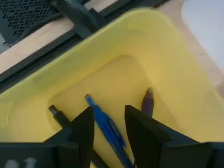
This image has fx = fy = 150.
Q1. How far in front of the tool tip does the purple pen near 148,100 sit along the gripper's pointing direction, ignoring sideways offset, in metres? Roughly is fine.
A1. Around 0.03 metres

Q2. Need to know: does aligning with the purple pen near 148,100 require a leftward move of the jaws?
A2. No

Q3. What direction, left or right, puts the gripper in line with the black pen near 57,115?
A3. Left

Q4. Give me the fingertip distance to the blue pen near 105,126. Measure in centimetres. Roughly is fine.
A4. Around 4 centimetres

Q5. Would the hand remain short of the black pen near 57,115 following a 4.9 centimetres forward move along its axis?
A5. No

